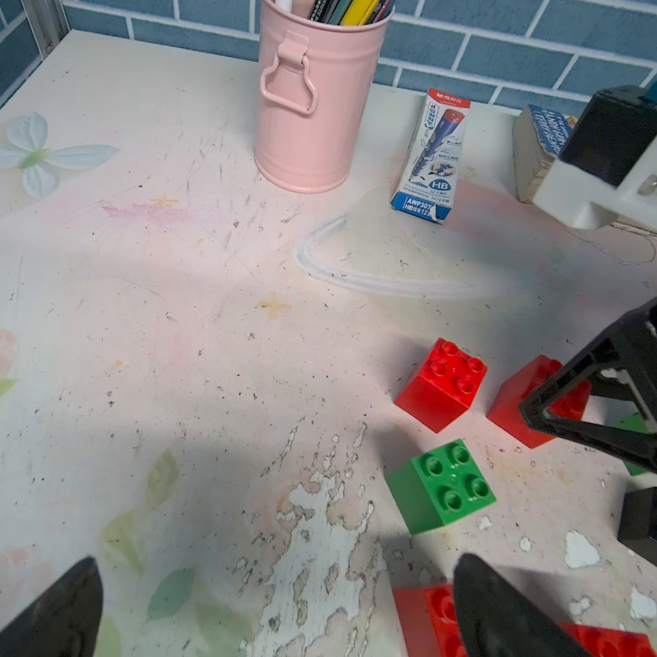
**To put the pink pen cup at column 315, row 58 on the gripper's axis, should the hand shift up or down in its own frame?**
up

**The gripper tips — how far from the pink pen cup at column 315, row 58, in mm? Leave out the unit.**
289

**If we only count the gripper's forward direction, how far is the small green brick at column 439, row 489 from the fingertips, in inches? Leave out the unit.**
2.8

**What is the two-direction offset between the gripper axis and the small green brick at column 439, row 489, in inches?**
3.2 to the right and 2.0 down

